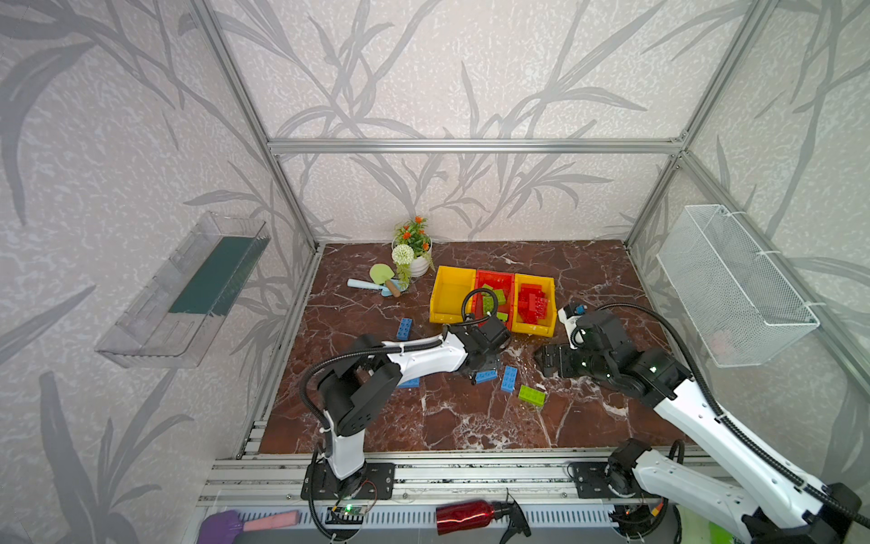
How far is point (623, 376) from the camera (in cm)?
52.5
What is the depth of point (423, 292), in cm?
109.1
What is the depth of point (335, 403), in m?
0.484
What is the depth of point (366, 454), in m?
0.803
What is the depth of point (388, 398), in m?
0.489
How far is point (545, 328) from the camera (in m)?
0.955
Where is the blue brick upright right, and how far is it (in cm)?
(507, 385), 88.1 cm
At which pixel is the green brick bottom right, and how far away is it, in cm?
(528, 393), 86.6 cm
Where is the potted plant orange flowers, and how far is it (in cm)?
(412, 250), 101.0 cm
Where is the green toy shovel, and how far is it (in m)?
(380, 274), 1.135 m
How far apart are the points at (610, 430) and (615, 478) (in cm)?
17.0
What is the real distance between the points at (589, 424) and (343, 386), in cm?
63.9
